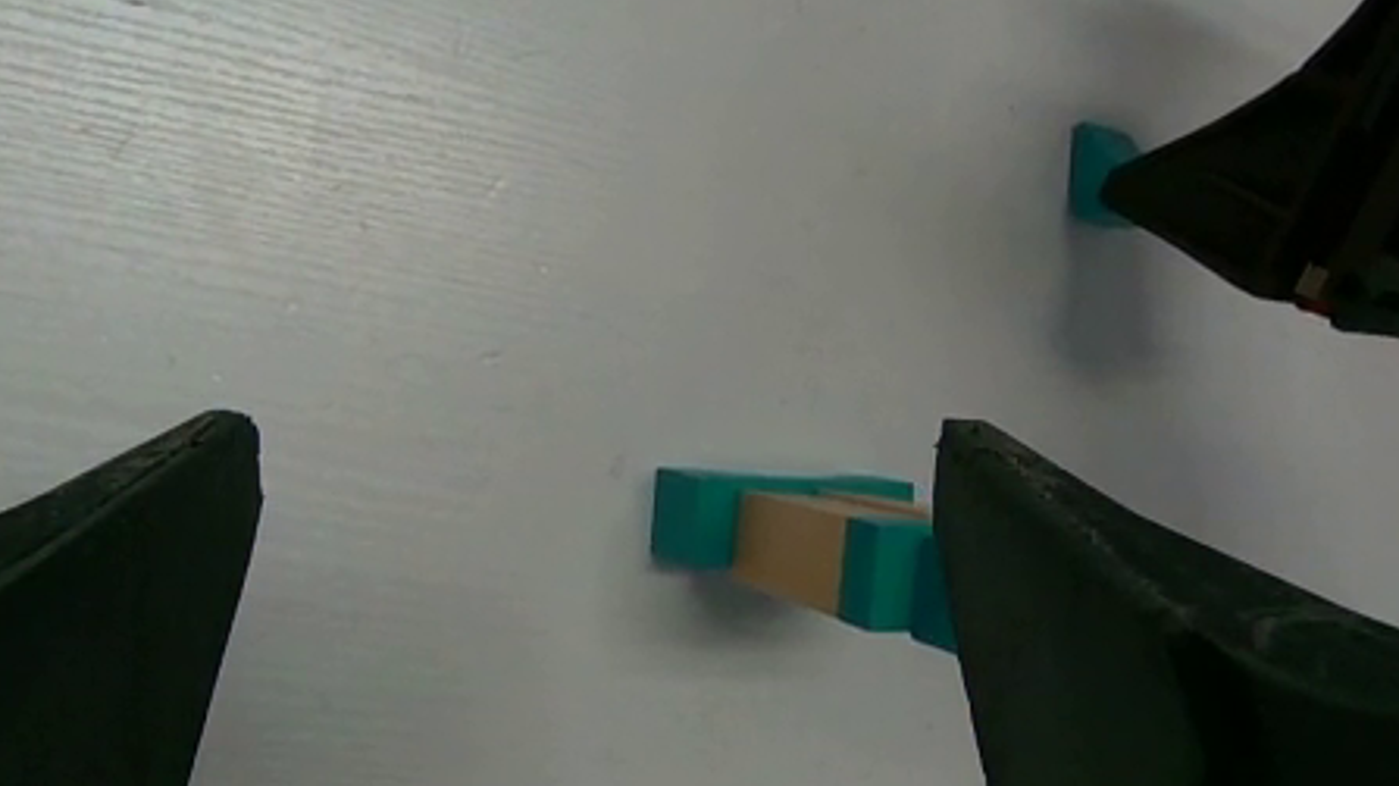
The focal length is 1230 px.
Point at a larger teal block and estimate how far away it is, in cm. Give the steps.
Position in the image: (884, 546)
Endpoints: (877, 631), (890, 519)
Span in the image = √((890 - 877)² + (631 - 519)²) = 113 px
Physical span ≈ 2.6 cm
Distance = focal length · physical span / span in the image = 1230 · 2.6 / 113 = 28.3 cm
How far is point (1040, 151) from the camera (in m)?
0.424
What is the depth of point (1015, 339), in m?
0.417
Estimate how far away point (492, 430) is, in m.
0.331
